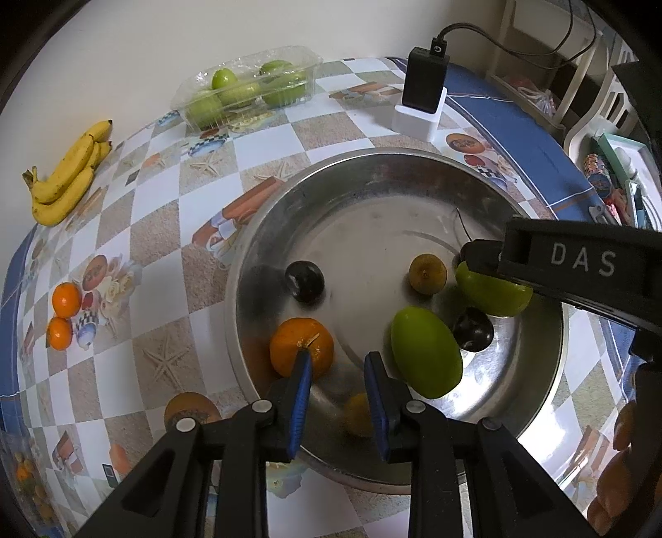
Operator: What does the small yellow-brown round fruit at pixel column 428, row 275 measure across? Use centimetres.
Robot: 2.6 cm
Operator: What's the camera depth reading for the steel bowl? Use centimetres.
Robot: 19.1 cm
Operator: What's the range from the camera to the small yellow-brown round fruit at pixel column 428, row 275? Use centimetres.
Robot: 15.1 cm
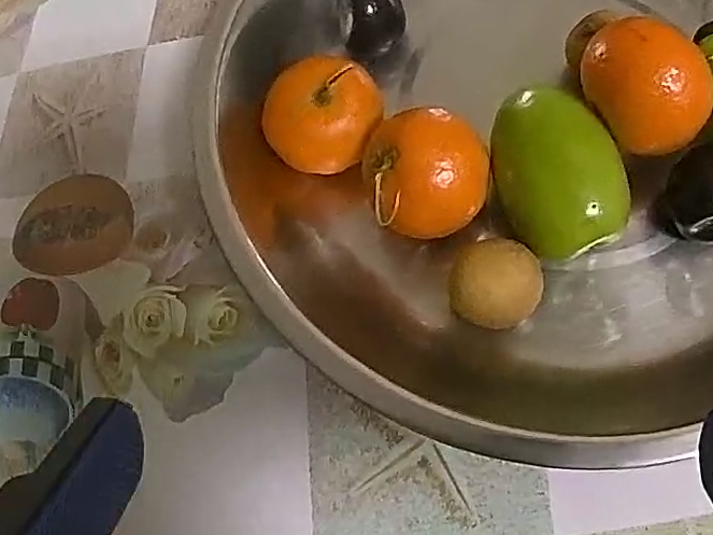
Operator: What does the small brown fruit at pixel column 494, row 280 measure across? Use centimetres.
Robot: 2.5 cm
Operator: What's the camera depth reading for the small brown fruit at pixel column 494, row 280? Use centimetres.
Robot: 17.5 cm
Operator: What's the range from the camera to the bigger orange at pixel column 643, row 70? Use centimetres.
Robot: 16.8 cm
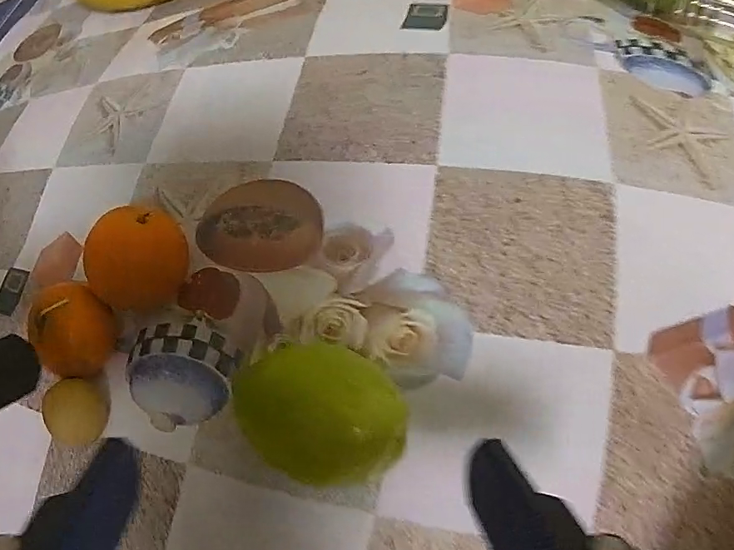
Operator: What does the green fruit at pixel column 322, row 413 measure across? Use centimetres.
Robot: 4.7 cm
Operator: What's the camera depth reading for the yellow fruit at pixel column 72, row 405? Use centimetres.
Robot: 17.0 cm
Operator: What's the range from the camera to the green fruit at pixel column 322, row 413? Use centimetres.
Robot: 12.9 cm
